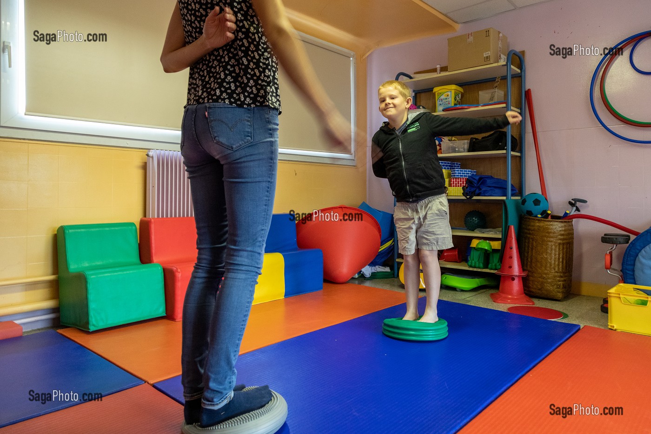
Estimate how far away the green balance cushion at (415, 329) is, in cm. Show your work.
Edges: (382, 328), (448, 330)
True span ~ 31.0 cm
Span in pixels = sqrt((448 - 382)**2 + (330 - 328)**2) = 66 px
Focal length ~ 450 px
Depth = focal length * true span / span in pixels = 450 * 31.0 / 66 = 211.4 cm
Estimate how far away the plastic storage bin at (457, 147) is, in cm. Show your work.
Edges: (441, 146), (468, 146)
True span ~ 23.8 cm
Span in pixels = 468 - 441 = 27 px
Depth = focal length * true span / span in pixels = 450 * 23.8 / 27 = 396.7 cm
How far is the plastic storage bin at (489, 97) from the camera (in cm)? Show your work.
Edges: (478, 97), (504, 94)
True span ~ 22.0 cm
Span in pixels = sqrt((504 - 478)**2 + (97 - 94)**2) = 26 px
Depth = focal length * true span / span in pixels = 450 * 22.0 / 26 = 380.8 cm
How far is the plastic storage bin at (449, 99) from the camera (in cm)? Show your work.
Edges: (432, 91), (463, 91)
True span ~ 26.4 cm
Span in pixels = 463 - 432 = 31 px
Depth = focal length * true span / span in pixels = 450 * 26.4 / 31 = 383.2 cm
